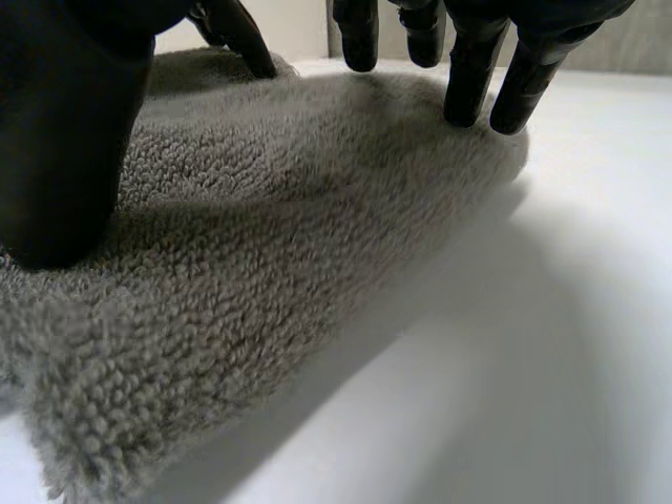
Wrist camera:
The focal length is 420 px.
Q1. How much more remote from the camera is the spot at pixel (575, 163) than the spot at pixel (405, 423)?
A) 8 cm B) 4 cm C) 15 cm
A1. C

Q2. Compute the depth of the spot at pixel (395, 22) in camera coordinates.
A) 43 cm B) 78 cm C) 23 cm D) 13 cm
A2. B

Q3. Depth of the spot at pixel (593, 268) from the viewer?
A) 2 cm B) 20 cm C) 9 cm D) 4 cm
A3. B

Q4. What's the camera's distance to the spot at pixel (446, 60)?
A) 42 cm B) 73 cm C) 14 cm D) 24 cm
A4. B

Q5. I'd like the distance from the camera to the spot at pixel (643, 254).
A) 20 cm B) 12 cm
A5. A

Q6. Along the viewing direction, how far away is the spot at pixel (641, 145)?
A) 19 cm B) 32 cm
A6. B

